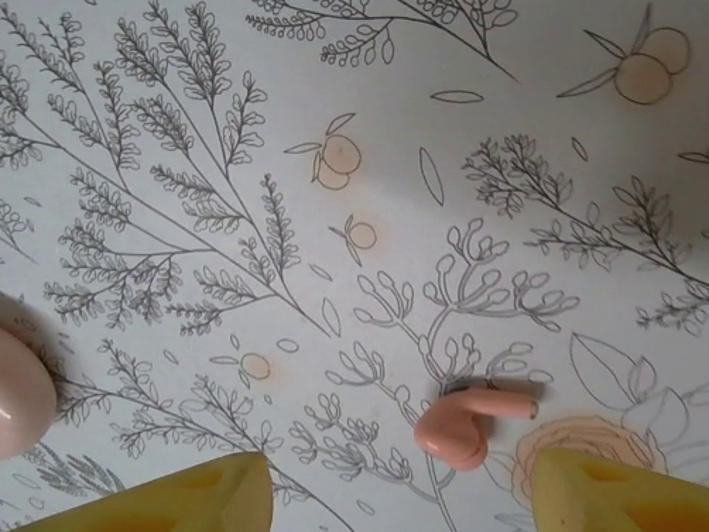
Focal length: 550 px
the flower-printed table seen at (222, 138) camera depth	5.4 inches
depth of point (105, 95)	5.5 inches
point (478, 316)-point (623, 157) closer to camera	point (623, 157)
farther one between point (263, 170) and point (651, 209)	point (263, 170)
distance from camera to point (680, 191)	4.4 inches
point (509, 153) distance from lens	4.7 inches
